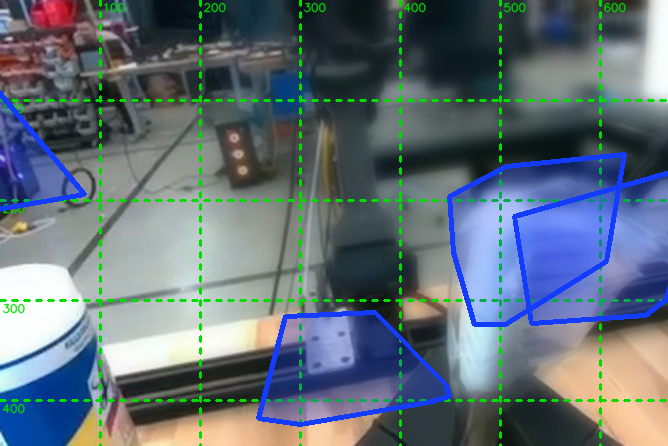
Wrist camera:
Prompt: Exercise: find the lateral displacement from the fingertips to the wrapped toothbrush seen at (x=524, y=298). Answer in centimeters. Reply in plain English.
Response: The side offset from the fingertips to the wrapped toothbrush seen at (x=524, y=298) works out to 0.4 centimetres to the right.

